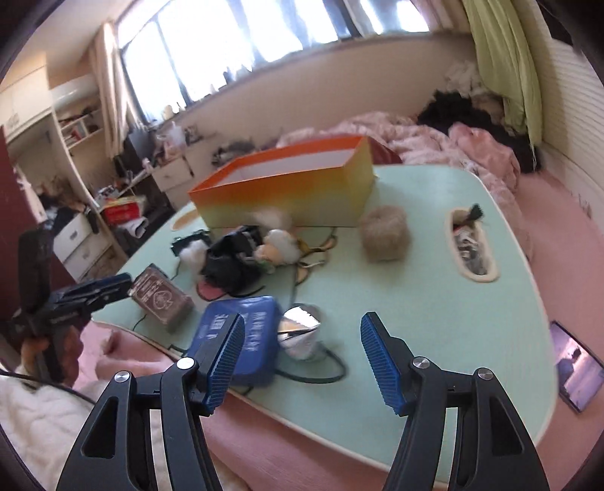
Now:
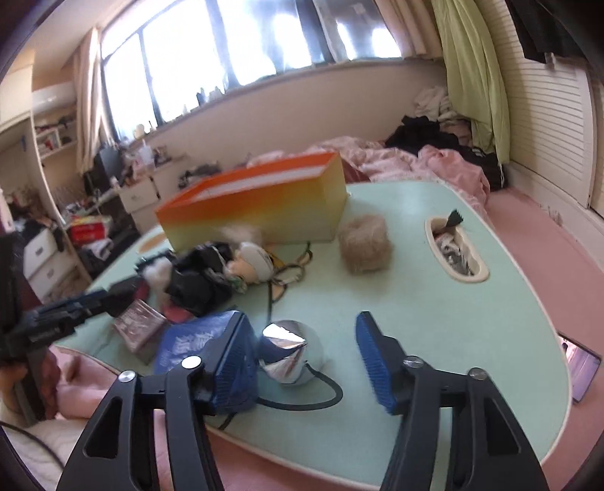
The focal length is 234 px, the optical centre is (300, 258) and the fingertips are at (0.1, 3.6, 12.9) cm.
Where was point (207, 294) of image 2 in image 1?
[237, 276]
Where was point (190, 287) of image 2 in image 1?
[221, 270]
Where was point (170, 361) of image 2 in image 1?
[205, 335]
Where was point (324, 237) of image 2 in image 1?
[348, 223]
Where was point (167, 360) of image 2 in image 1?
[202, 334]
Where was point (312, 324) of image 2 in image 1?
[329, 308]
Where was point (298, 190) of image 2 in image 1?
[323, 177]
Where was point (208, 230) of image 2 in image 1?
[239, 211]
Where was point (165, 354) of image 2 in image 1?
[201, 328]
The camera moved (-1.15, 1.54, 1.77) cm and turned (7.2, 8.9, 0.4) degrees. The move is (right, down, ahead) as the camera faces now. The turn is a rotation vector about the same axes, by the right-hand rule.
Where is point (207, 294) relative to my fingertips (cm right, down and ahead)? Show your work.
Same point in image 1: (237, 276)
Lens distortion: too large to triangulate
Depth by eye ≈ 17.8 cm
Right of the camera ≈ -7.5 cm
Down from the camera ≈ 2.9 cm
From the fingertips = (right, down, depth) − fingertips = (-7.5, 2.9, 17.8) − (0.1, 3.6, 12.9) = (-7.6, -0.7, 4.9) cm
Between the fingers? no
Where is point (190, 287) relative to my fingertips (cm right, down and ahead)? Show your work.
Same point in image 1: (221, 270)
Lens distortion: too large to triangulate
Depth by eye ≈ 17.0 cm
Right of the camera ≈ -8.7 cm
Down from the camera ≈ 2.3 cm
From the fingertips = (right, down, depth) − fingertips = (-8.7, 2.3, 17.0) − (0.1, 3.6, 12.9) = (-8.8, -1.3, 4.1) cm
Between the fingers? no
